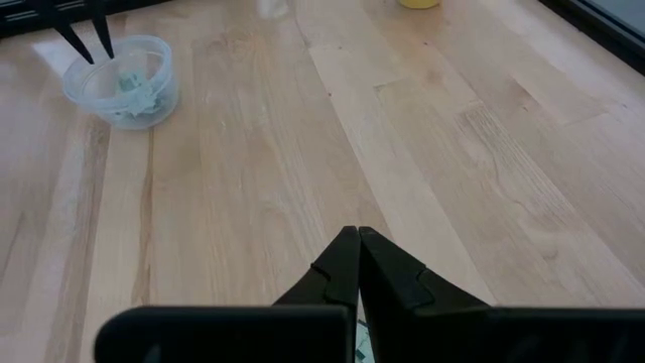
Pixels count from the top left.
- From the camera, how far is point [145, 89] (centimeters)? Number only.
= 31.1
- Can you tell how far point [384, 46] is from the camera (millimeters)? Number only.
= 379
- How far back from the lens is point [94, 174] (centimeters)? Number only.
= 30.8
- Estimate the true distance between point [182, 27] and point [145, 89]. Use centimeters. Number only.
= 18.6
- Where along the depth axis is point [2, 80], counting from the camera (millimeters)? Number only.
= 411
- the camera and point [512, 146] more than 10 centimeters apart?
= Yes
